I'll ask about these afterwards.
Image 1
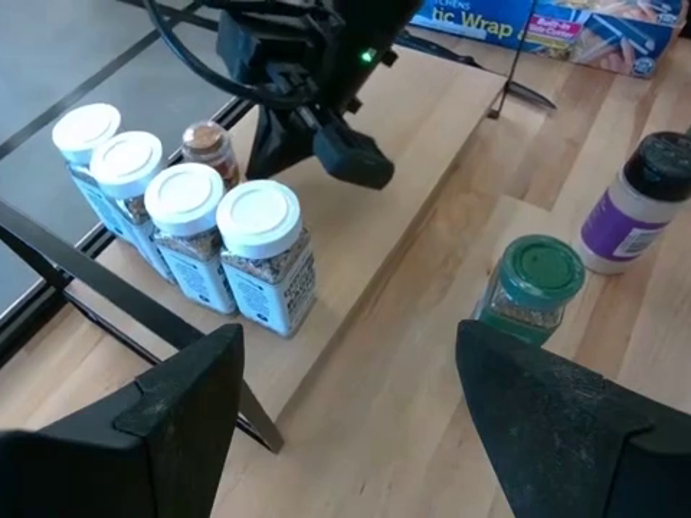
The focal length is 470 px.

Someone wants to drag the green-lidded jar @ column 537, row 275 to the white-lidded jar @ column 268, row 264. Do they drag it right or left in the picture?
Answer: Left.
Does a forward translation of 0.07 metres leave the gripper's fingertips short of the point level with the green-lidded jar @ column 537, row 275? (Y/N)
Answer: Y.
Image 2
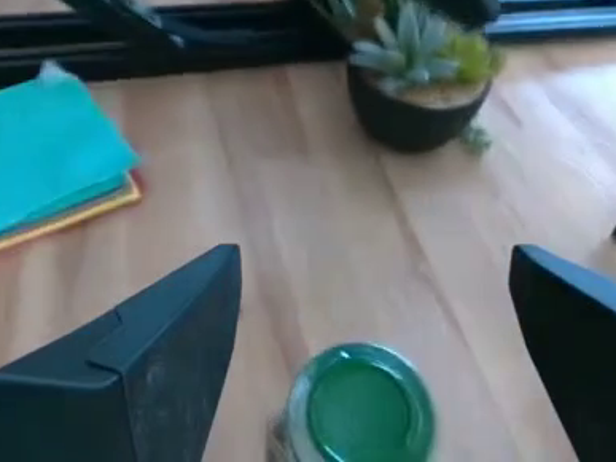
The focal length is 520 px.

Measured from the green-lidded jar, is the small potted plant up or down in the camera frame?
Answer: Up.
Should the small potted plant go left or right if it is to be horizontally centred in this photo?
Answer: Left.
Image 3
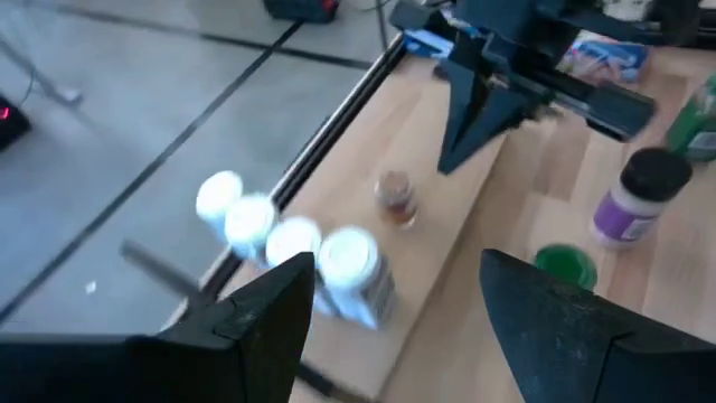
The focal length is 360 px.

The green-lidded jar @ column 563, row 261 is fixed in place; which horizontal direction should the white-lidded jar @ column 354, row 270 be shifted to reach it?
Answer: Right.
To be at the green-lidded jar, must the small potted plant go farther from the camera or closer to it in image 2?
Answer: Closer.
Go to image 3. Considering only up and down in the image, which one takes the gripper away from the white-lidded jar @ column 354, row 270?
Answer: Up.
